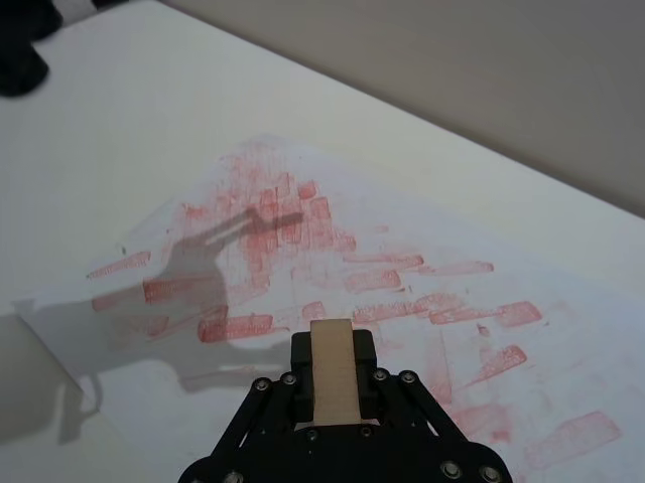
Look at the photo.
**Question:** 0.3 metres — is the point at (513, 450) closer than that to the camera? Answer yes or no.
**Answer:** Yes

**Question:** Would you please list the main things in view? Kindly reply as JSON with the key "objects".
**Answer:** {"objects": ["black gripper", "light wooden block", "white paper with red marks", "white tabletop"]}

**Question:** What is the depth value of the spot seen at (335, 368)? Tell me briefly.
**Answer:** 0.153 metres, roughly.

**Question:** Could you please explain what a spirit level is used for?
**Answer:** A spirit level is used to check whether a surface is perfectly horizontal or vertical.

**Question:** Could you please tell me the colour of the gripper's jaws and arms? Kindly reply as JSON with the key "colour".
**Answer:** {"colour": "black"}

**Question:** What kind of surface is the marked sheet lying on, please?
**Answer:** A white tabletop

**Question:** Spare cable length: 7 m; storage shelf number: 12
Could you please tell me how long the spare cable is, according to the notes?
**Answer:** 7 m

